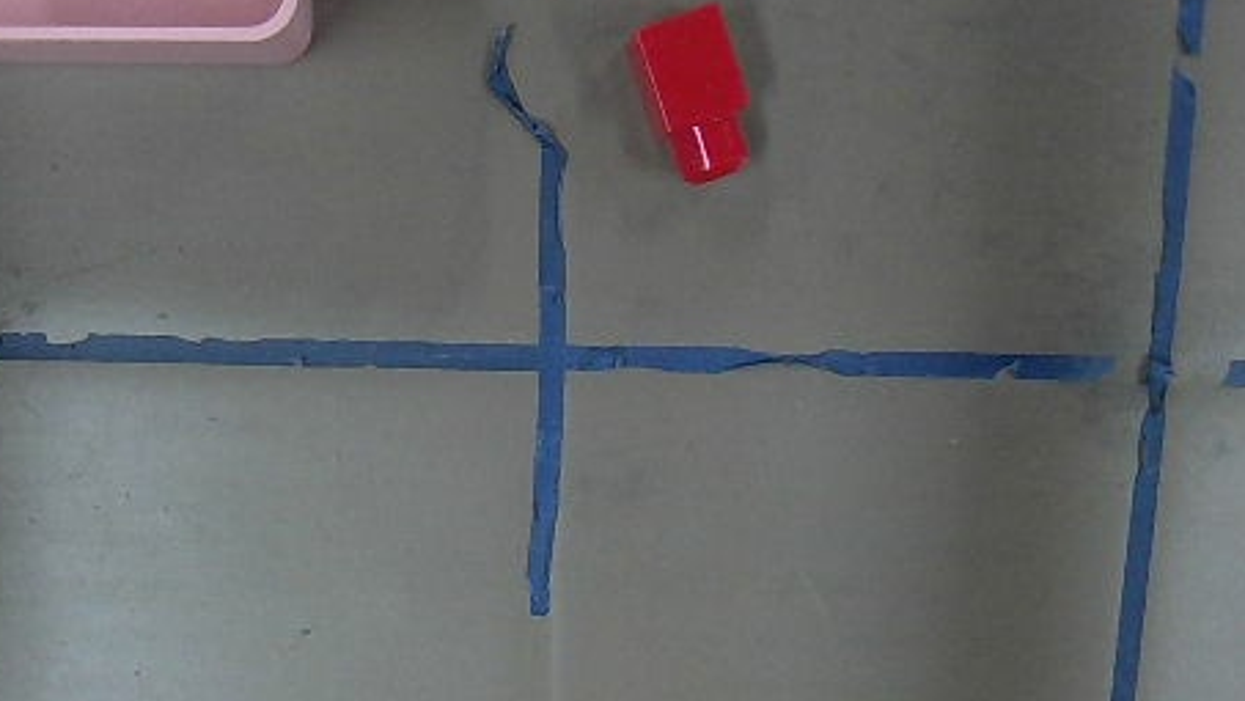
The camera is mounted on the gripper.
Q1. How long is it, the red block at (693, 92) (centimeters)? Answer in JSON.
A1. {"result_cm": 5.8}

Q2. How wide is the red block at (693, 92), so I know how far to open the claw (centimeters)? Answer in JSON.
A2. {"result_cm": 3.4}

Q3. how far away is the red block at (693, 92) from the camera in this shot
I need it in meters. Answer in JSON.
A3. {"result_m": 0.448}

